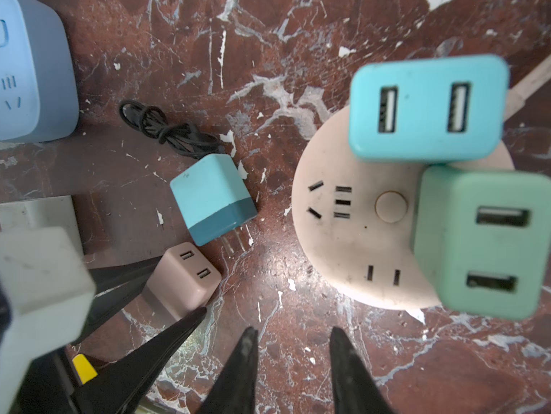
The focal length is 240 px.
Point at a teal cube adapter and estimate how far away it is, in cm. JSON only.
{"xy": [483, 234], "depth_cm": 6.9}
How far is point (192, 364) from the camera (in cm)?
21.3
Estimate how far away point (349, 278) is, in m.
0.129
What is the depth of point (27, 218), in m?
0.198
